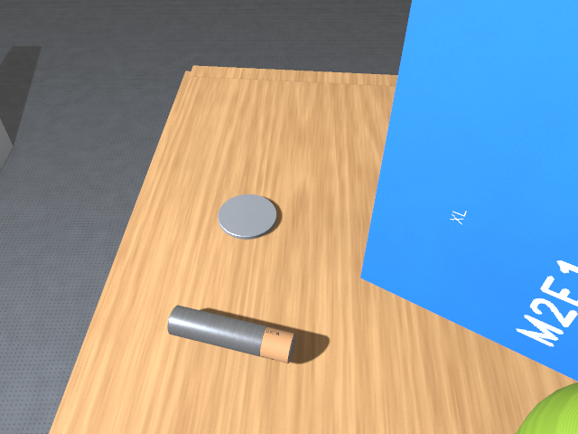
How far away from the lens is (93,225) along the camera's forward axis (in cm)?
187.2

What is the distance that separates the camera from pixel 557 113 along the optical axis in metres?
0.12

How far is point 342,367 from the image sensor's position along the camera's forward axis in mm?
181

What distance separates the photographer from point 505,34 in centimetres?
12.0

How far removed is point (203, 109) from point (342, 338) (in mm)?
154

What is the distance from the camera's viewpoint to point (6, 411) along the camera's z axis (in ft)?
4.61

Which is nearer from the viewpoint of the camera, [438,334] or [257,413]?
[257,413]

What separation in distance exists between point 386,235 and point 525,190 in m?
0.05

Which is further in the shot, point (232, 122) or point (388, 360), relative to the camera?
point (232, 122)

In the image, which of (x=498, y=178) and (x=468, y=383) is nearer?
(x=498, y=178)

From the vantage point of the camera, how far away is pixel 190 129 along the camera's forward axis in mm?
272

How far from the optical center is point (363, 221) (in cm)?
22.9

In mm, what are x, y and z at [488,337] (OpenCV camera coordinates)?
(72, 43, 188)

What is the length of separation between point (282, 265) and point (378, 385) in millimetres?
61

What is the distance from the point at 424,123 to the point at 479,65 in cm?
2.3

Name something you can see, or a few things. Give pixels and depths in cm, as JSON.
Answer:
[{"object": "battery", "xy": [232, 334], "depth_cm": 17.8}]

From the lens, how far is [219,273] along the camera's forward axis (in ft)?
0.68

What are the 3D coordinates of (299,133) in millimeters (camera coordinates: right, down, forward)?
(5, -43, 271)
